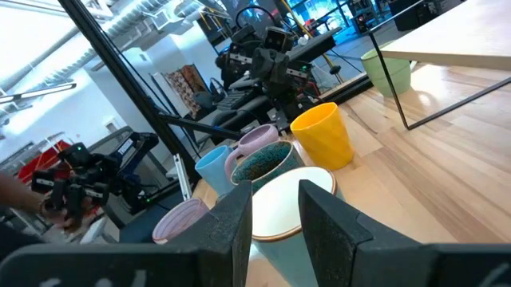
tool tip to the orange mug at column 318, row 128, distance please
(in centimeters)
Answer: 33.3 cm
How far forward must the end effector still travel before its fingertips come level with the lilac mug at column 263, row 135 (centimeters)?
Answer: 37.6 cm
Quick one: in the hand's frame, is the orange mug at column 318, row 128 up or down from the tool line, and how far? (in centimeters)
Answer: down: 6.9 cm
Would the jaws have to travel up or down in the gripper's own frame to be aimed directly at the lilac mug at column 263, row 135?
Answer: down
